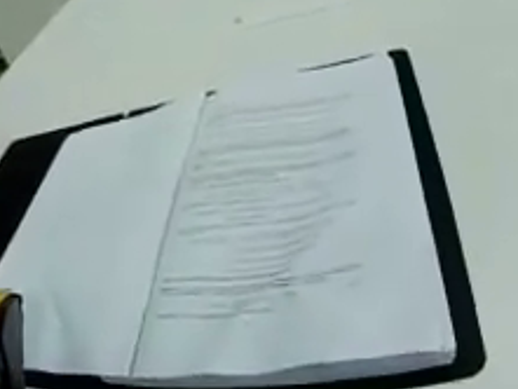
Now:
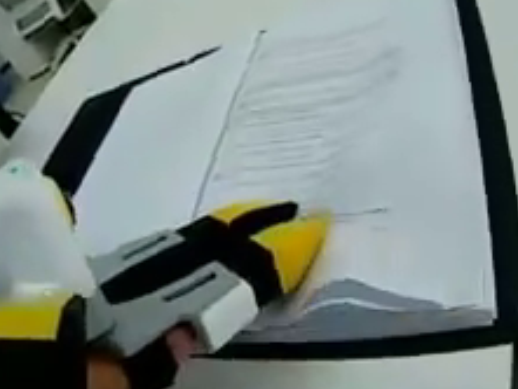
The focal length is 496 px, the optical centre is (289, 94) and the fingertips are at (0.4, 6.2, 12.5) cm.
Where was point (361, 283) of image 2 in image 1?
[319, 333]
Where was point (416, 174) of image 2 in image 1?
[369, 238]
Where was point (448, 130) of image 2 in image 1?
[399, 200]
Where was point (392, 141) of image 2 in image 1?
[346, 208]
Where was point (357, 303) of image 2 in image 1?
[316, 351]
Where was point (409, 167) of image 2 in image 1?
[362, 232]
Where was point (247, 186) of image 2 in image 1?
[203, 243]
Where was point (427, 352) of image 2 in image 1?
out of view
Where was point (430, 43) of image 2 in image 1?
[378, 122]
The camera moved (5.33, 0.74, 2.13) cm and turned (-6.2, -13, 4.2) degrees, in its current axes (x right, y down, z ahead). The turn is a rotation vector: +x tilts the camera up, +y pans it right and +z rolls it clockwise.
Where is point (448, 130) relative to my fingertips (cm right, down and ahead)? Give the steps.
Match in image 1: (399, 200)
Lens distortion: small
With the camera's turn undone = (399, 200) rotated by (6.2, 13, -4.2) degrees = (529, 138)
Shift in x = 529 - 448 = 81 px
Pixels from centre = 529 - 289 = 240 px
Depth = (focal length * move right - pixels from centre * move ahead) / shift = (496 * 5.33 - 240 * 2.13) / 81 = (2643.68 - 511.2) / 81 = 2132.48 / 81 = 26.3 cm
Right of the camera ~ 8.8 cm
Down from the camera ~ 2.0 cm
From the fingertips = (right, down, depth) - fingertips = (8.8, 2.0, 26.3) - (0.4, 6.2, 12.5) = (8.4, -4.2, 13.8) cm
Between the fingers? no
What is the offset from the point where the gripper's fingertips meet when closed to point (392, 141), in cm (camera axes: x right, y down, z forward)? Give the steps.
Match in image 1: (346, 208)
Lens distortion: small
With the camera's turn undone = (346, 208) rotated by (6.2, 13, -4.2) degrees = (470, 148)
Shift in x = 470 - 392 = 78 px
Pixels from centre = 470 - 289 = 181 px
Depth = (focal length * move right - pixels from centre * move ahead) / shift = (496 * 5.33 - 181 * 2.13) / 78 = (2643.68 - 385.53) / 78 = 2258.15 / 78 = 29.0 cm
Right of the camera = (x - centre x) * depth / focal length = (392 - 289) * 29.0 / 496 = 6.0 cm
Down from the camera = (y - centre y) * depth / focal length = (141 - 94) * 29.0 / 496 = 2.7 cm
From the fingertips = (right, down, depth) - fingertips = (6.0, 2.7, 29.0) - (0.4, 6.2, 12.5) = (5.6, -3.5, 16.5) cm
Between the fingers? no
